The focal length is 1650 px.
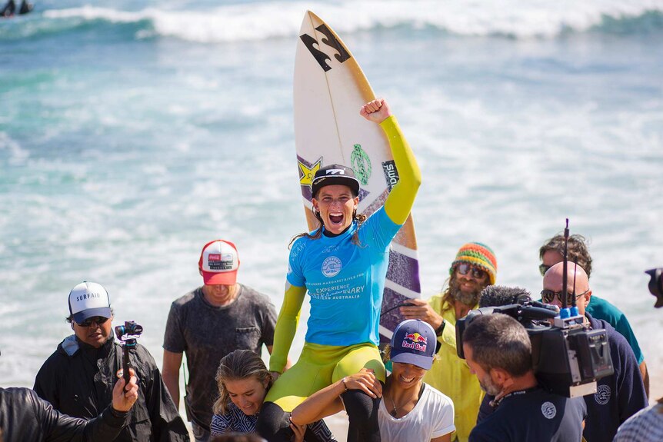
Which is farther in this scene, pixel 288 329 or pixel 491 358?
pixel 288 329

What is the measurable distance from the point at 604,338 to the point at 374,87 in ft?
91.3

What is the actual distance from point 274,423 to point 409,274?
3.19 m

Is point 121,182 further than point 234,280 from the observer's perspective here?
Yes

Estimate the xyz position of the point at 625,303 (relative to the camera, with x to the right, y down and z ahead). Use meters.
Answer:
(3.08, 0.86, 17.27)

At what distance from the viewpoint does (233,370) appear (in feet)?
26.6

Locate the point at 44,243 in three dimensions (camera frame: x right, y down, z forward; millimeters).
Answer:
(-3602, 280, 20672)

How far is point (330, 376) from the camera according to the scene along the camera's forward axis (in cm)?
833

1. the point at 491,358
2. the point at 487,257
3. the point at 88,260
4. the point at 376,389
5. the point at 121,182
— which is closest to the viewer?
the point at 491,358

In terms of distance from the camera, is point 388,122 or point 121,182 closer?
point 388,122

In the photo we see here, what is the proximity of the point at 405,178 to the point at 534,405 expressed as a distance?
7.32ft

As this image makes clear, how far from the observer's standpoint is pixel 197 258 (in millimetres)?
20281

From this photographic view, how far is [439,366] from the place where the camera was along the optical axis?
30.6ft

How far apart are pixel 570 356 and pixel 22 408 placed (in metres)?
2.38

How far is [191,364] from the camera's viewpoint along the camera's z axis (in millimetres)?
10031

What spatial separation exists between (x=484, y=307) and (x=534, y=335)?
1377 mm

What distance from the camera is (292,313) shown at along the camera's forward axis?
8844 mm

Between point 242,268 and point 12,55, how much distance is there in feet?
64.4

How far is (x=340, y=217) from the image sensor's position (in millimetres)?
8461

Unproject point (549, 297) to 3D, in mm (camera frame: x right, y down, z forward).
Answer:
(1100, 384, 8320)

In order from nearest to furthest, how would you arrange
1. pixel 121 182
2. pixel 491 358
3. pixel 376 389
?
pixel 491 358
pixel 376 389
pixel 121 182

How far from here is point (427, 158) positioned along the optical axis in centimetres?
2752

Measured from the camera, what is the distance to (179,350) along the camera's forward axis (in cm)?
1001
